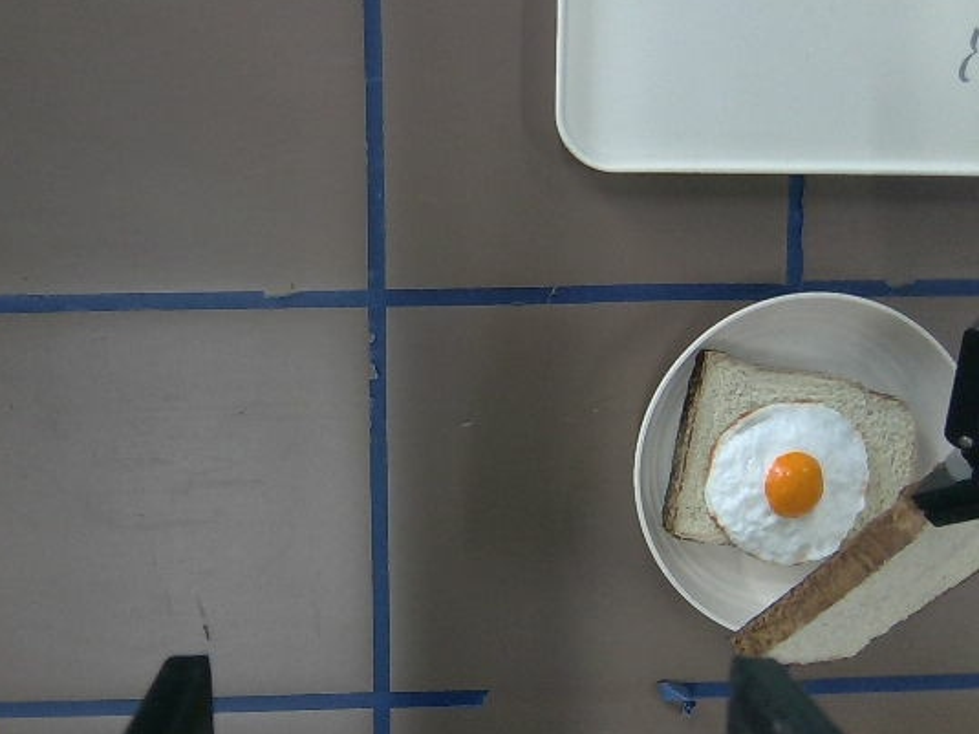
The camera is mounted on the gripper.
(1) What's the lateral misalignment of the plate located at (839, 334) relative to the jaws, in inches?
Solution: Right: 9.2 inches.
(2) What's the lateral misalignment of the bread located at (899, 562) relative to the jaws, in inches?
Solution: Right: 7.9 inches.
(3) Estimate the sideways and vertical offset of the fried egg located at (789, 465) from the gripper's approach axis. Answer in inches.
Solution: Right: 7.8 inches, down: 1.1 inches.
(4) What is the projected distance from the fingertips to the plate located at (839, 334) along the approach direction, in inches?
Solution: About 12.8 inches.
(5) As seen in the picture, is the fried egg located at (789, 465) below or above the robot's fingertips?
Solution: Above.
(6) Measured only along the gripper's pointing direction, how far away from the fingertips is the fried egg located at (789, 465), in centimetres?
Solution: About 30.5 centimetres.
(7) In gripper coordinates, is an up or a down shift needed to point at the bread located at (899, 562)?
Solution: Down.
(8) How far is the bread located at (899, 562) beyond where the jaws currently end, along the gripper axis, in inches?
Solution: About 7.9 inches.
